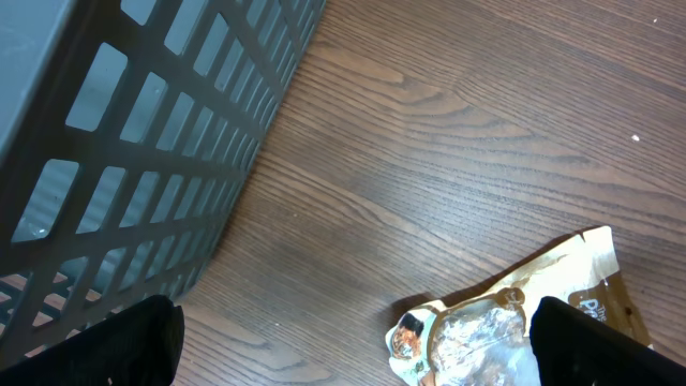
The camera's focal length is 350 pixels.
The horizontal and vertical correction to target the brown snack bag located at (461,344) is 102 millimetres right and 179 millimetres down.
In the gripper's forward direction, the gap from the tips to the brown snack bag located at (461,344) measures 143 millimetres.
